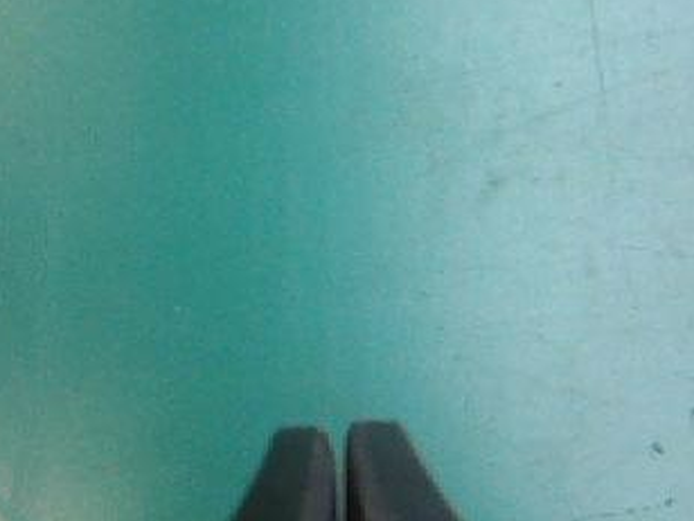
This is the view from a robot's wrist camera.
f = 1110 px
From the camera's viewpoint, is the point at (312, 508) closer in than the point at (325, 249)?
a: Yes
b: No
a
Less than 10 cm between the lens and the point at (564, 242)?
a: No
b: Yes
a
Please estimate how far the point at (325, 249) lies from the point at (564, 242).
a: 9.7 cm
b: 6.4 cm
b
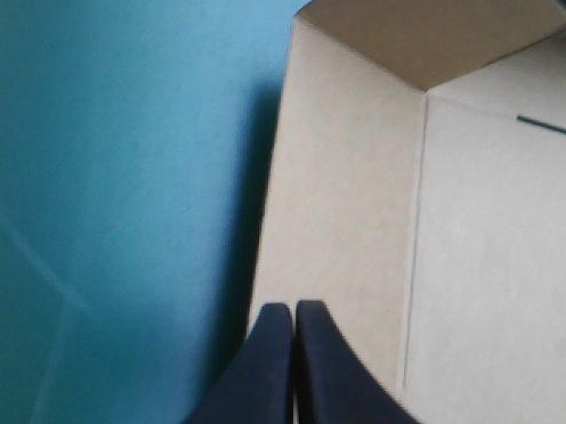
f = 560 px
Less than 10 cm between the lens and the point at (111, 122)?
a: No
b: Yes
a
Please estimate how far the point at (374, 156) lies from the point at (111, 122).
a: 6.1 cm
b: 13.2 cm
b
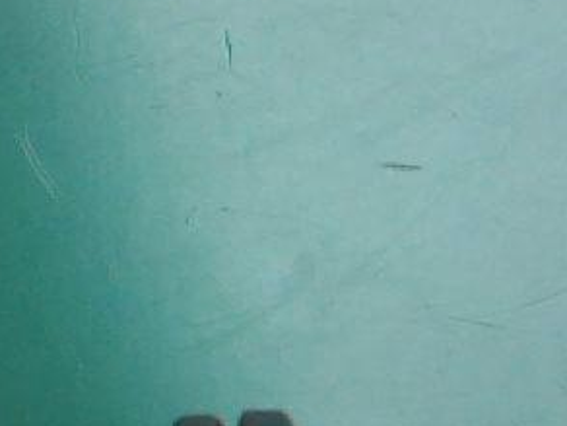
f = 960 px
Less than 50 cm between the lens and the point at (218, 205)?
a: No
b: Yes
b
Please estimate how far the point at (282, 325) lies from the point at (35, 290).
a: 5.7 cm
b: 8.8 cm
a
